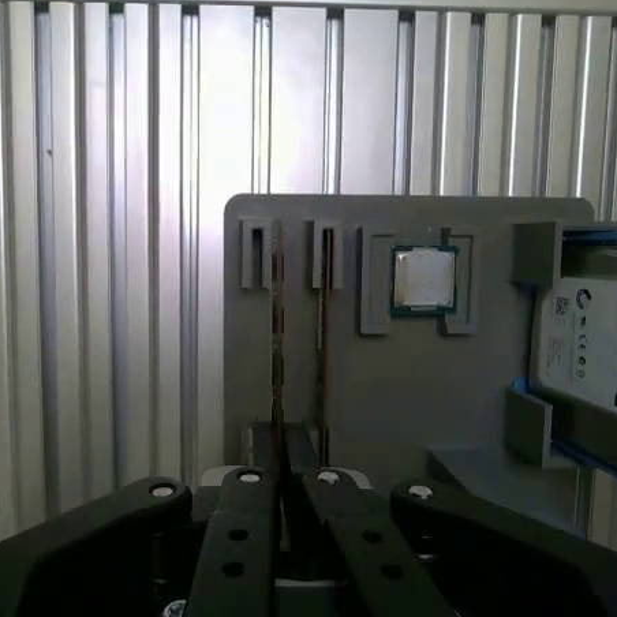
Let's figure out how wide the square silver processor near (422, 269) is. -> 3.2 cm
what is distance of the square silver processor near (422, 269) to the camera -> 28.5 cm
